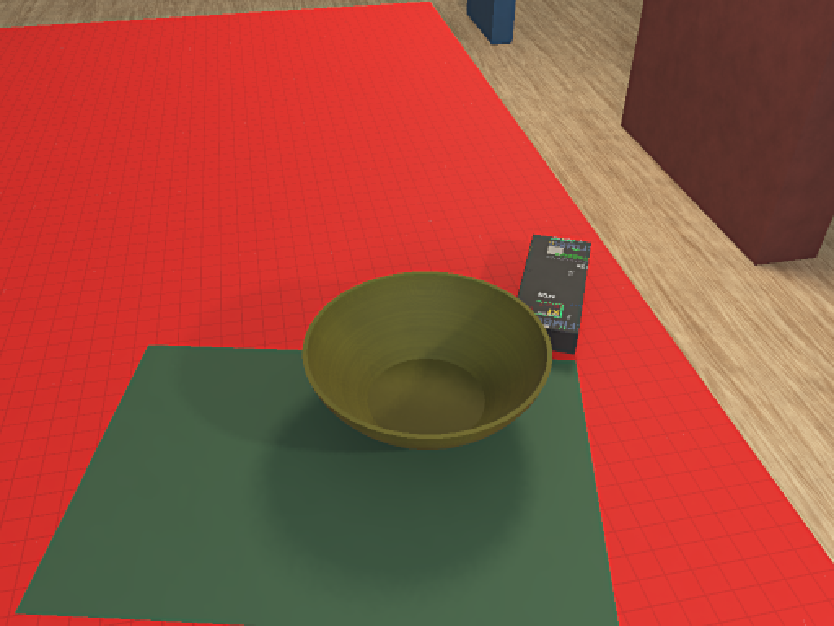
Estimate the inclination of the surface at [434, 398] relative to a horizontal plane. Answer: roughly 0°
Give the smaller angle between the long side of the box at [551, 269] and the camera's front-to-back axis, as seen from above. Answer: roughly 14°
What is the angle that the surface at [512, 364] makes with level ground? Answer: roughly 50°
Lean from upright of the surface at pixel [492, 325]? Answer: roughly 36°
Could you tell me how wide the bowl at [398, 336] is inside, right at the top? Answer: roughly 0.20 meters
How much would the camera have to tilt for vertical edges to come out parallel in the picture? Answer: roughly 39°
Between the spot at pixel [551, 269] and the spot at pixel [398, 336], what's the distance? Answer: roughly 0.18 meters
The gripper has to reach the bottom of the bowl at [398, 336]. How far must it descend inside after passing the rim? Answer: roughly 0.06 meters
